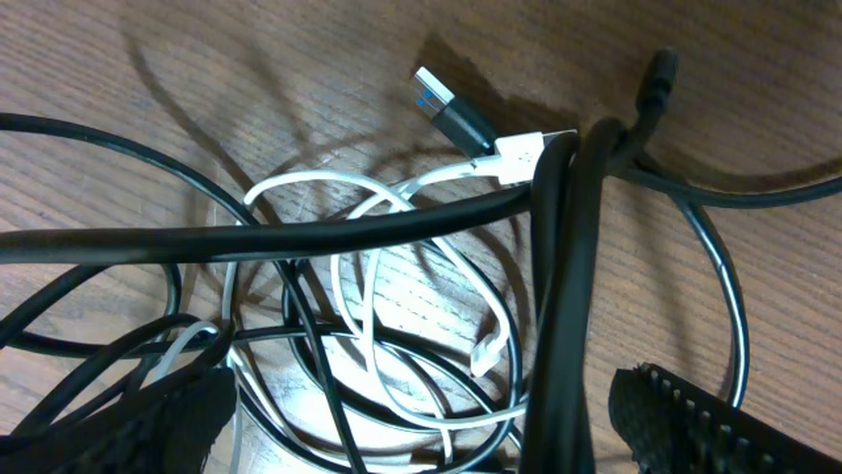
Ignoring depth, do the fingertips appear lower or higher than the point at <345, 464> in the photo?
In the photo, the fingertips appear higher than the point at <345, 464>.
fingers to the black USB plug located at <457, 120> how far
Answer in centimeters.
About 7.5 centimetres from the black USB plug located at <457, 120>.
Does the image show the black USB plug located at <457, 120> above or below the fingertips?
The black USB plug located at <457, 120> appears above the fingertips in the image.
